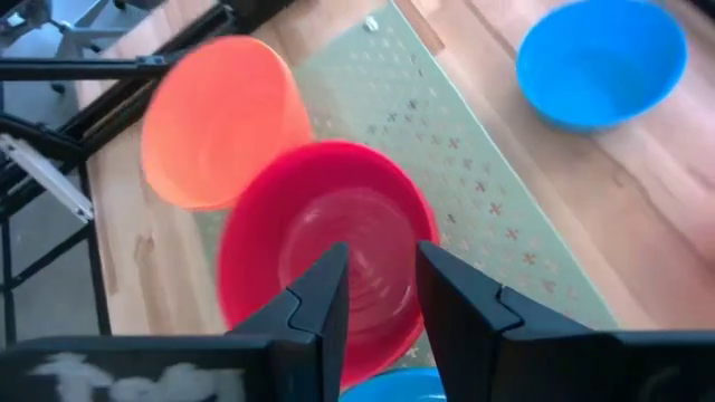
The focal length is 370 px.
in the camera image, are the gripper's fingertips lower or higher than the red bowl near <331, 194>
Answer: lower
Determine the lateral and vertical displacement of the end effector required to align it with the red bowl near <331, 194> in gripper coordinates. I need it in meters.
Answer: left 0.026m; down 0.022m
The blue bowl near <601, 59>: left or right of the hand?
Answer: right
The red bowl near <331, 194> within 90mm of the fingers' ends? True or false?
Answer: false
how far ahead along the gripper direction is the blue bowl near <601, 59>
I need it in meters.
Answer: 0.262m
